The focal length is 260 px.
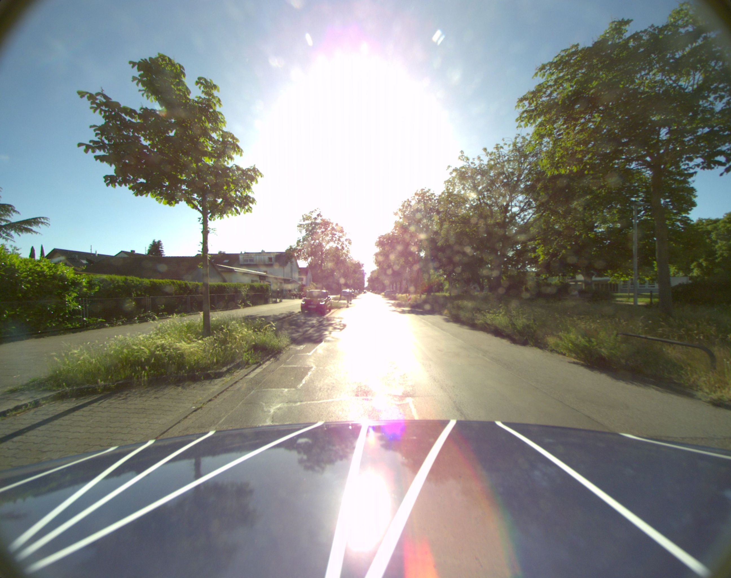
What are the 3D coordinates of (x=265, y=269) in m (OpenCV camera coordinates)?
(-21.10, -4.63, 53.24)

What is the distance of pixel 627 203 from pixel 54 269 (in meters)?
32.3

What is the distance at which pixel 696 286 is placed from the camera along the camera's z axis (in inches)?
506

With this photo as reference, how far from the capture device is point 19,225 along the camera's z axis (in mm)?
31009

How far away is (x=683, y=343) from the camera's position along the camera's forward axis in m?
5.55

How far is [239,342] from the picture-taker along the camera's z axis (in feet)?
19.9

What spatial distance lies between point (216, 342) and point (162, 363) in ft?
3.96

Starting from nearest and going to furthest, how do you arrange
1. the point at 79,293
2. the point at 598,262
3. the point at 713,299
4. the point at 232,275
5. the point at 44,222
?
1. the point at 79,293
2. the point at 713,299
3. the point at 598,262
4. the point at 232,275
5. the point at 44,222

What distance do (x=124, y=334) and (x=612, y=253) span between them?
2737 cm

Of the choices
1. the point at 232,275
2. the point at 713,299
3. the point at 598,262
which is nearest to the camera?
the point at 713,299

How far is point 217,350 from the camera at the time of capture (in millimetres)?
5668

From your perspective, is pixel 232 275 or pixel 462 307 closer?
pixel 462 307

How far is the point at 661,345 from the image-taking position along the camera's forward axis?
5.76 m

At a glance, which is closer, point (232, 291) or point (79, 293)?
point (79, 293)

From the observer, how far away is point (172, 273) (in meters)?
20.8

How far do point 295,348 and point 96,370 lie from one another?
13.8 feet

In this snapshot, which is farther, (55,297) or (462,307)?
(462,307)

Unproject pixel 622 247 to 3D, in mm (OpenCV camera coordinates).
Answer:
(17586, -3056, 17666)

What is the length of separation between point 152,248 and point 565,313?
85444 mm

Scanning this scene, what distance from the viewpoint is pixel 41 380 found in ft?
14.4

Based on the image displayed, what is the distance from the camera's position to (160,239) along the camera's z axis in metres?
67.8

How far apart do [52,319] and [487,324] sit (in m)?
13.8

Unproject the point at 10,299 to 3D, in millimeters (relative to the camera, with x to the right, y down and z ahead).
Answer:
(-9470, 189, 6825)
